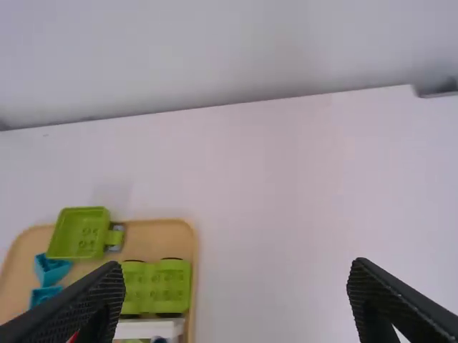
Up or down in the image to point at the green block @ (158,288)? Down.
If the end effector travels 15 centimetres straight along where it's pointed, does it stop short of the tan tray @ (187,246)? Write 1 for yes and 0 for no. 1
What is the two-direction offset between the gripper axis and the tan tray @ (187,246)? Left by 6.0 centimetres; down by 16.3 centimetres.
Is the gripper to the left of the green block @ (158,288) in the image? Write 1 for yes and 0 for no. 0
